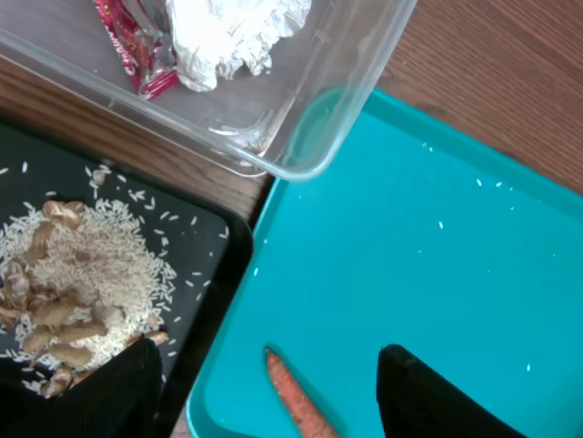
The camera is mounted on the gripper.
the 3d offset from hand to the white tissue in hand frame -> 2.5 cm to the left / 7.0 cm up / 18.8 cm forward
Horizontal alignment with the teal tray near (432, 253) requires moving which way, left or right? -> Right
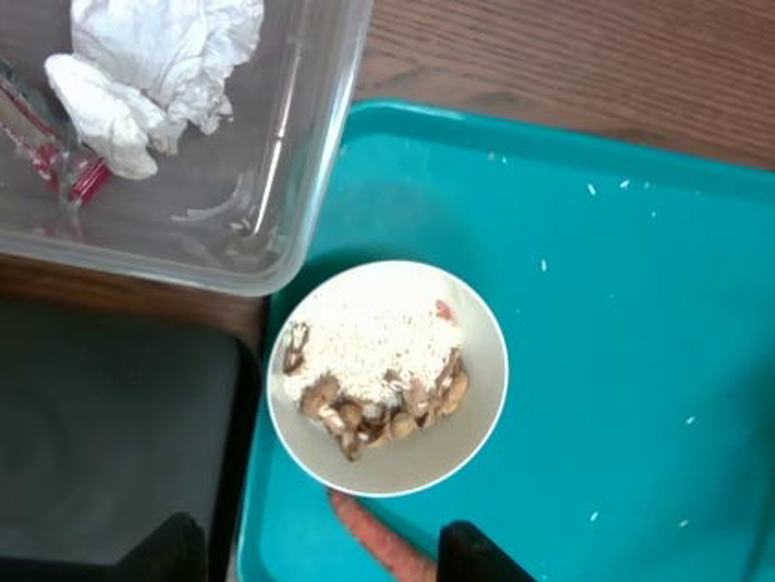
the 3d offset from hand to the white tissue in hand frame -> 6.8 cm to the left / 7.0 cm up / 20.6 cm forward
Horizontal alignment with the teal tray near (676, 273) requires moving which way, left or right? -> Right
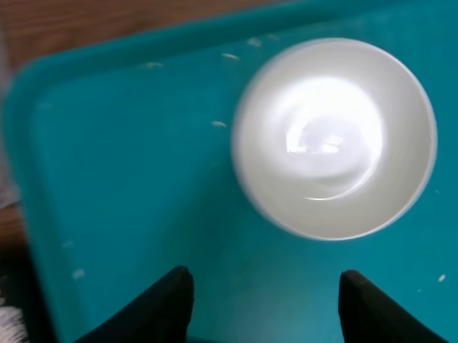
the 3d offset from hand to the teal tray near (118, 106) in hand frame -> 10.5 cm to the left / 1.8 cm up / 14.6 cm forward
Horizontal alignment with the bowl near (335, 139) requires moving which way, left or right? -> Right
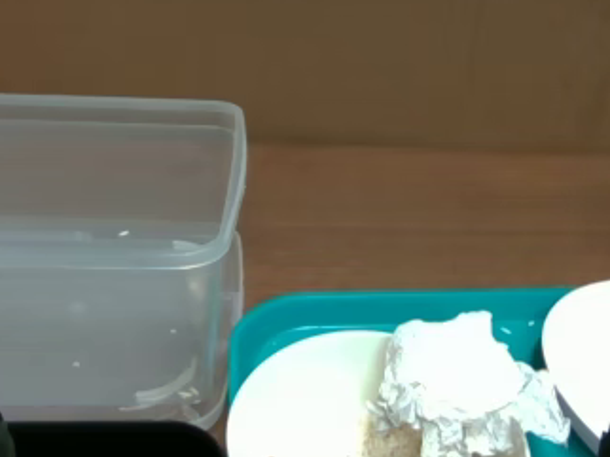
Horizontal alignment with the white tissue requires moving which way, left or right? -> Right
